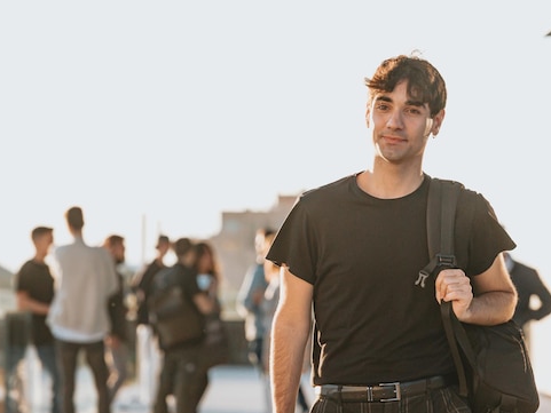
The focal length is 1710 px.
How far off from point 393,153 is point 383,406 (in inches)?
27.2

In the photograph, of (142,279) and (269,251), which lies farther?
(142,279)

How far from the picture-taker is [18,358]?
523 inches

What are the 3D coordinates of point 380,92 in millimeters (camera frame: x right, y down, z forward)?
(290, -315, 4698)

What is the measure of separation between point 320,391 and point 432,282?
47 cm

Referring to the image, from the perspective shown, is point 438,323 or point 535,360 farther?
point 535,360

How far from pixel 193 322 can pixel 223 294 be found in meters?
16.8

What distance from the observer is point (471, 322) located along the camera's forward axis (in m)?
4.61

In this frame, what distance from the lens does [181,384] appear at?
42.6ft

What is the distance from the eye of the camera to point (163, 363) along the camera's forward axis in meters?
13.1

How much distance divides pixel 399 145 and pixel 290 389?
751 millimetres

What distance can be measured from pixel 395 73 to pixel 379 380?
84 centimetres

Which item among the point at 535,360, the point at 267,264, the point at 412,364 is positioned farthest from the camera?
the point at 535,360

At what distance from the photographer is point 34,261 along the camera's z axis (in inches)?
518

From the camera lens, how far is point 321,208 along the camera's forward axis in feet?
15.7

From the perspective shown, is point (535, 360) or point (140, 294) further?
point (535, 360)

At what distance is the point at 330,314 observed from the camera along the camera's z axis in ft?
15.6

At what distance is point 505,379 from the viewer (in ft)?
15.3

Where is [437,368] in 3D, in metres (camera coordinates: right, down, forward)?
(0.44, 0.45, 4.69)

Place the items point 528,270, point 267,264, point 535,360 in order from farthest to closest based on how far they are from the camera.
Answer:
point 535,360, point 267,264, point 528,270

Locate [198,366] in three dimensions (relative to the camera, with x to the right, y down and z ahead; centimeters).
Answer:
(-58, 121, 1288)

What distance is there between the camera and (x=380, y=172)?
4.75m

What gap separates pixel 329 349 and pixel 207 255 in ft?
29.5
